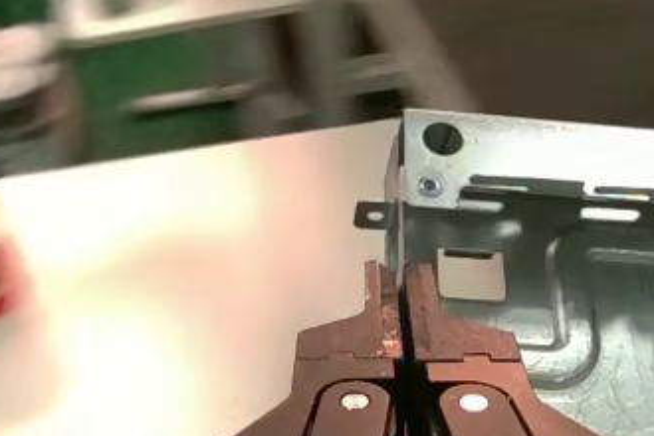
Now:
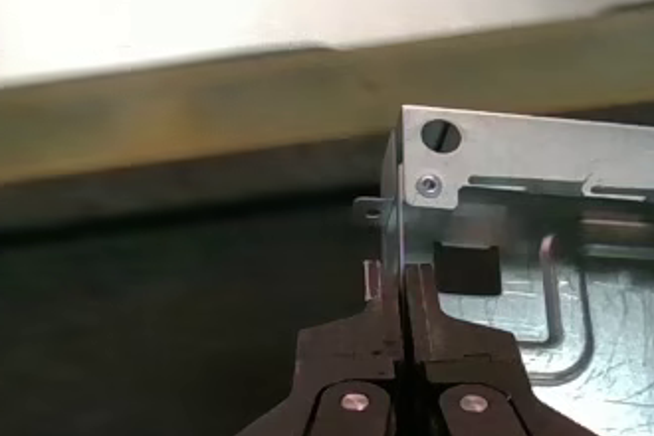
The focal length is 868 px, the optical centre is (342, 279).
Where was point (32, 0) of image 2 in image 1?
out of view
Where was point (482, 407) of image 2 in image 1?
on the gripper
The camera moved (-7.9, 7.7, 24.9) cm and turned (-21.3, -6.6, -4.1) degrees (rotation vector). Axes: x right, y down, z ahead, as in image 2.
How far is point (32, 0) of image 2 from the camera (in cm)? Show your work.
In image 1: out of view, so can't triangulate
Depth by eye ~ 32.9 cm
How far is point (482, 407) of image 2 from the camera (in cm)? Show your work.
In image 1: it moves with the camera, so can't triangulate
Depth by eye ~ 10.9 cm
